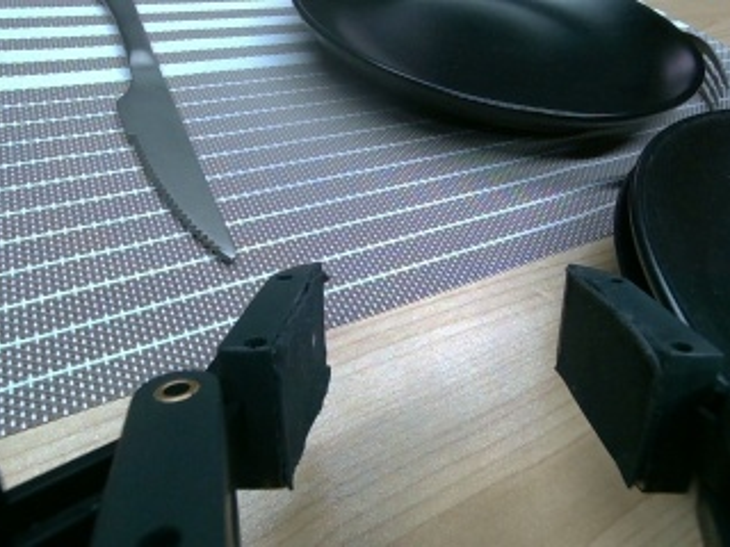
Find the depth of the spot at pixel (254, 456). about 7.3 centimeters
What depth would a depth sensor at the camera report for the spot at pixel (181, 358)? about 12.9 centimeters
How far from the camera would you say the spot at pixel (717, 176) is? about 17.1 centimeters
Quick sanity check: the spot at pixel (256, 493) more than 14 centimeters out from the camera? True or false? false
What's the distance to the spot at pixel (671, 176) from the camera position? about 15.5 centimeters
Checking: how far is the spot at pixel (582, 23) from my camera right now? about 29.4 centimeters
